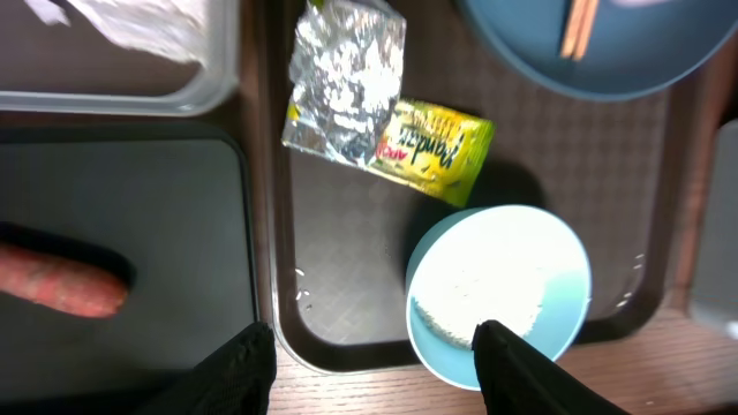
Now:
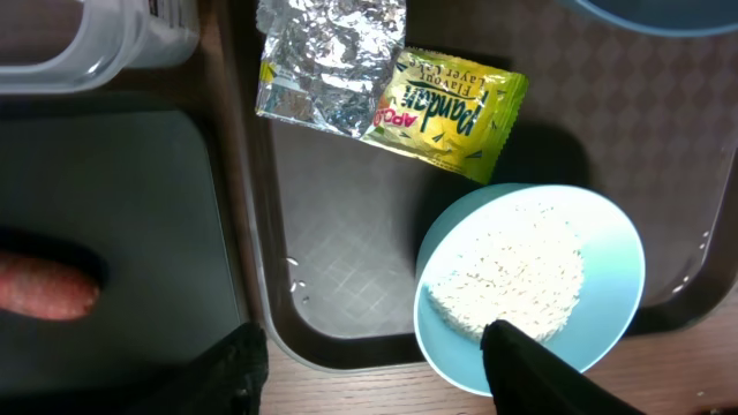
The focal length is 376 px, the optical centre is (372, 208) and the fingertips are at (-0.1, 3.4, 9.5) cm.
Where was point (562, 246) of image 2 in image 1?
[524, 262]
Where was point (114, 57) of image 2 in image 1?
[214, 96]
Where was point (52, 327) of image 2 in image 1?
[81, 328]
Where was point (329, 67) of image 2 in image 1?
[340, 111]
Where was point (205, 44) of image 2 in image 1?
[243, 89]
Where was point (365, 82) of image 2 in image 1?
[368, 124]
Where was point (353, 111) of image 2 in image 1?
[358, 146]
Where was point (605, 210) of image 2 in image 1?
[559, 231]
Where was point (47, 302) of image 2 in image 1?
[86, 299]
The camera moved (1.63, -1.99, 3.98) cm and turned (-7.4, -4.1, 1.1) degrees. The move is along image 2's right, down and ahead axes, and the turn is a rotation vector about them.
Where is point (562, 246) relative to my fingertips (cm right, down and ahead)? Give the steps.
In image 1: (524, 262)
Lens distortion: small
Without the rotation = (524, 262) rotated by (7.4, 4.1, -1.1) degrees = (555, 211)
Parallax in y = 211 - 246 = -35 px
Pixels from centre = 211 - 208 = 3 px
Depth = (focal length × move down - pixels from centre × move ahead) / parallax = (376 × (-1.99) - 3 × 3.98) / (-35) = (-748.24 - 11.94) / (-35) = -760.18 / (-35) = 21.7 cm
Right of the camera = (x - centre x) × depth / focal length = (562 - 372) × 21.7 / 376 = 11.0 cm
Down from the camera = (y - centre y) × depth / focal length = (246 - 208) × 21.7 / 376 = 2.2 cm
From the fingertips = (right, down, depth) - fingertips = (11.0, 2.2, 21.7) - (-0.1, 3.4, 9.5) = (11.1, -1.2, 12.2) cm
Between the fingers? no
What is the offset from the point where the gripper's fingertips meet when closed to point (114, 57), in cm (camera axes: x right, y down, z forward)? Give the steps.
In image 1: (214, 96)
Lens distortion: small
Without the rotation = (214, 96) rotated by (7.4, 4.1, -1.1) degrees = (236, 48)
Parallax in x = 236 - 114 = 122 px
Pixels from centre = 236 - 372 = -136 px
Depth = (focal length × move right - pixels from centre × move ahead) / parallax = (376 × 1.63 - (-136) × 3.98) / 122 = (612.88 - (-541.28)) / 122 = 1154.16 / 122 = 9.5 cm
Right of the camera ≈ -6.6 cm
Down from the camera ≈ -3.9 cm
From the fingertips = (right, down, depth) - fingertips = (-6.6, -3.9, 9.5) - (-0.1, 3.4, 9.5) = (-6.5, -7.3, 0.0) cm
Between the fingers? no
